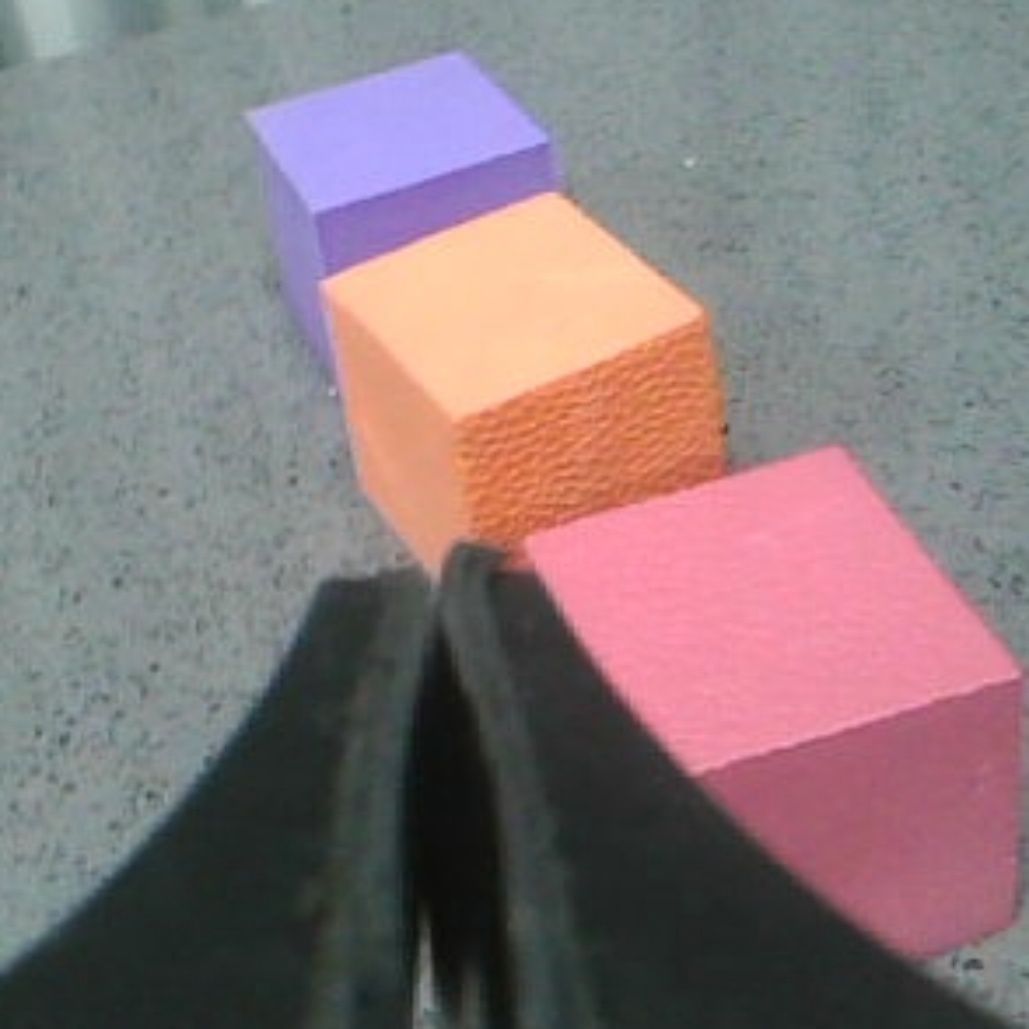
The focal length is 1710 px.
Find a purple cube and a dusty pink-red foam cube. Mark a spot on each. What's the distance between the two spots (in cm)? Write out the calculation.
Purple cube: pixel (390, 159), depth ≈ 41.0 cm
Dusty pink-red foam cube: pixel (761, 610), depth ≈ 26.8 cm
Offset in the image plane ≈ 10.2 cm
Depth offset = 41.0 − 26.8 = 14.2 cm
Total distance = √(offset in the image plane² + depth offset²) = √(10.2² + 14.2²) = 17.5 cm
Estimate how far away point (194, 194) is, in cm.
53.3
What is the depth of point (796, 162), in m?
0.49
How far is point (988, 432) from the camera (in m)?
0.39
